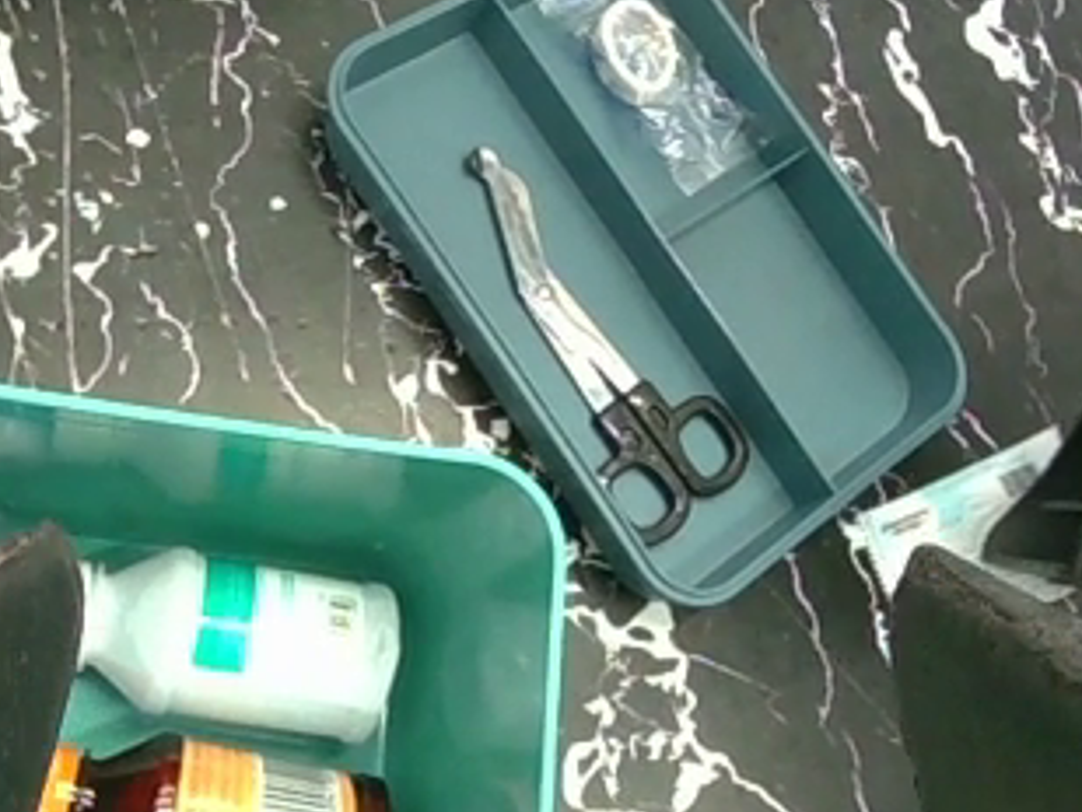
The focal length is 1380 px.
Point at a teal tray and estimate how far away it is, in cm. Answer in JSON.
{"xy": [754, 288], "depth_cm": 50.1}
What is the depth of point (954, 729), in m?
0.128
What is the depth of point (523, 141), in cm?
48.6
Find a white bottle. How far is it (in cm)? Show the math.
Position in the image: (218, 638)
Opposite edges: (226, 721), (248, 562)
Span in pixels = √((248 − 226)² + (721 − 562)²) = 161 px
True span ≈ 4.2 cm
Depth = focal length × true span / span in pixels = 1380 × 4.2 / 161 = 36.0 cm
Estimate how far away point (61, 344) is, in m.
0.414
